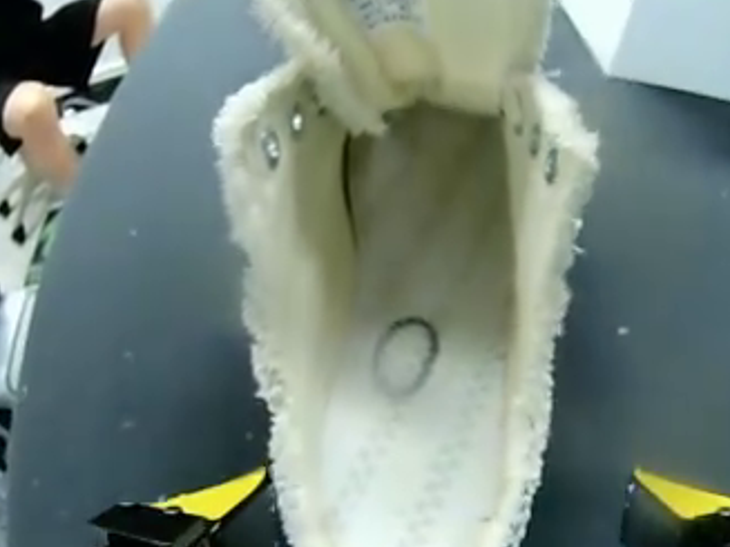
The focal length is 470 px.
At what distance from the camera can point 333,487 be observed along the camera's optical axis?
13.6 centimetres

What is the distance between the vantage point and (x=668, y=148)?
239 millimetres

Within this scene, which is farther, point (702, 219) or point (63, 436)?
point (702, 219)

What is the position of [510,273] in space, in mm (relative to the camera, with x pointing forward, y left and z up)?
(184, -58, 0)

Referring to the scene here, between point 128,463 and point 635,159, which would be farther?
point 635,159

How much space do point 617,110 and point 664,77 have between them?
0.215 feet

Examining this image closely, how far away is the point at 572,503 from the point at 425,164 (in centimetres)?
16.0

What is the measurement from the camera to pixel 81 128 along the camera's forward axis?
1.49 m

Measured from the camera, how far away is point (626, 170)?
22.9cm

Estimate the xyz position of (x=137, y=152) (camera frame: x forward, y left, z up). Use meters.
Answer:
(0.263, 0.143, 0.076)

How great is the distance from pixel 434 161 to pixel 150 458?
0.18 m

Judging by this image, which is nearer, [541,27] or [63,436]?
[541,27]

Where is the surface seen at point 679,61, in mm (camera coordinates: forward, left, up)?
(254, -210, 157)

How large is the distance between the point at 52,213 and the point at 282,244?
149.1 centimetres

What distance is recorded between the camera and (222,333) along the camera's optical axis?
7.56 inches

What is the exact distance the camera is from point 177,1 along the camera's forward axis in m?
0.40

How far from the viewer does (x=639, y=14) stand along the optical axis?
0.762ft

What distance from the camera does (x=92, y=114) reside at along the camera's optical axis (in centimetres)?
153.5

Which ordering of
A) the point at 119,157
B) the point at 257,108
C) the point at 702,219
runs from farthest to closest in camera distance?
the point at 119,157
the point at 702,219
the point at 257,108

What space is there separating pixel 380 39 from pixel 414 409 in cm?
13.0

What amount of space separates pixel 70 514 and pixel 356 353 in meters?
0.14

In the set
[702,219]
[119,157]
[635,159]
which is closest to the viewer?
[702,219]

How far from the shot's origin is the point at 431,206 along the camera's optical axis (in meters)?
0.20
